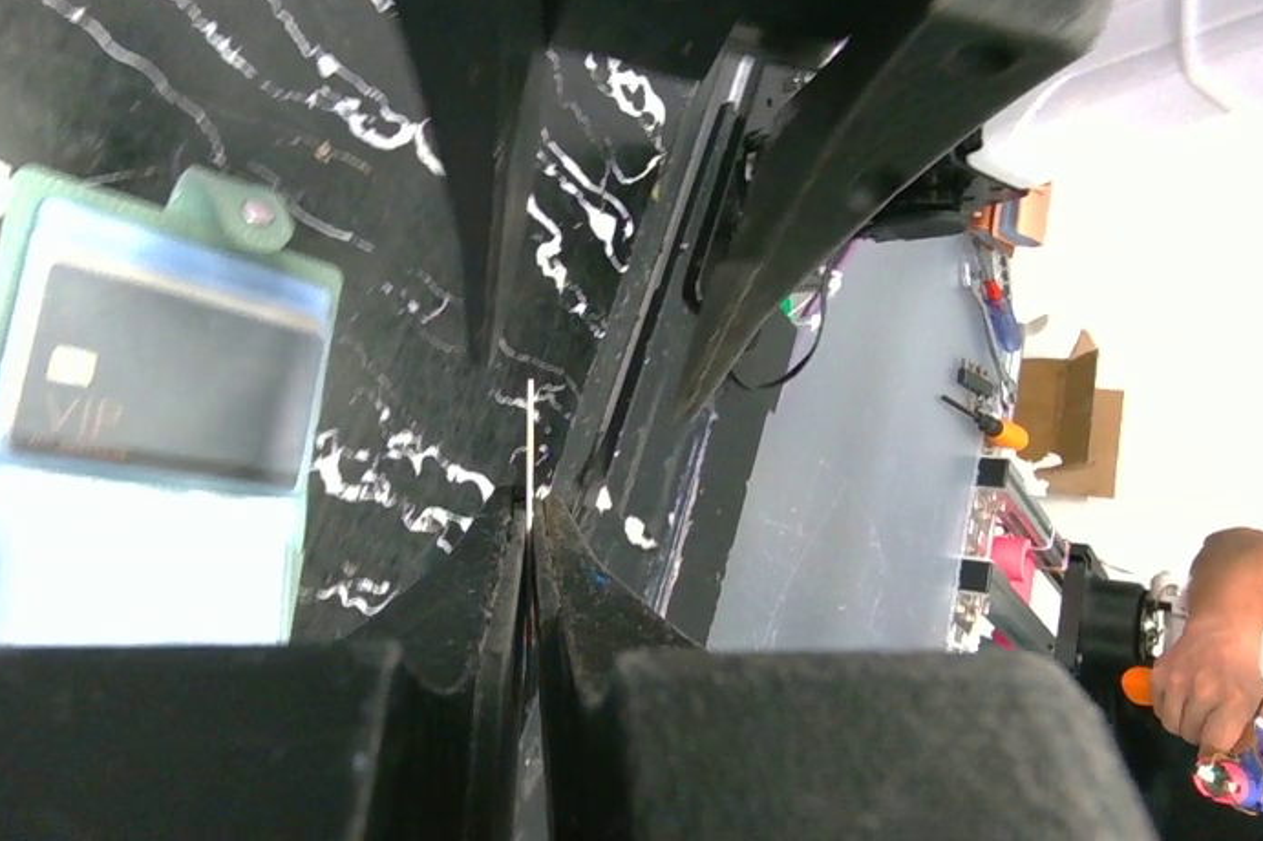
(1) How wide is the black VIP card at pixel (x=169, y=384) where the fingers would close on it in centimetres? Return JSON.
Solution: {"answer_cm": 5.6}
(2) how long the black VIP card at pixel (x=169, y=384) in real life
[centimetres] Return JSON.
Solution: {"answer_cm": 8.4}
(3) Find the depth of the black VIP card at pixel (x=169, y=384). [centimetres] Return JSON.
Solution: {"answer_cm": 23.8}
